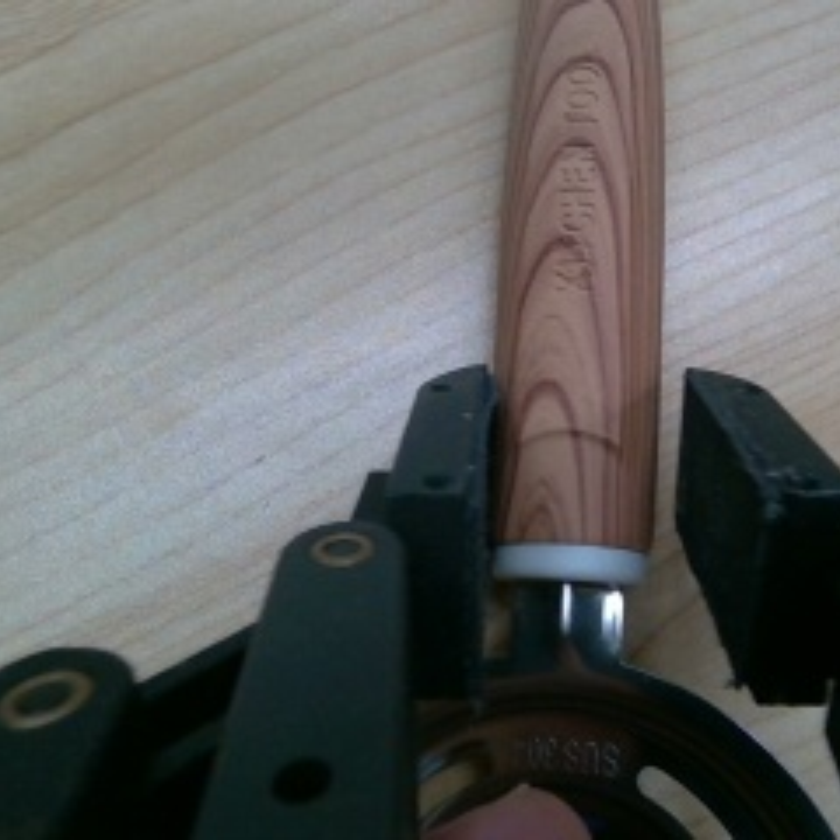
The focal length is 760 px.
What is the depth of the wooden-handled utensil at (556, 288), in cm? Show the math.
Actual size ~ 2.0 cm
Opposite edges: (499, 287), (660, 291)
Apparent size = sqrt((660 - 499)**2 + (291 - 287)**2) = 161 px
Depth = focal length * actual size / apparent size = 760 * 2.0 / 161 = 9.4 cm
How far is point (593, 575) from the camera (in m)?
0.09
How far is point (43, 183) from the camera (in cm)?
11.6
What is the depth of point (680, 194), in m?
0.13
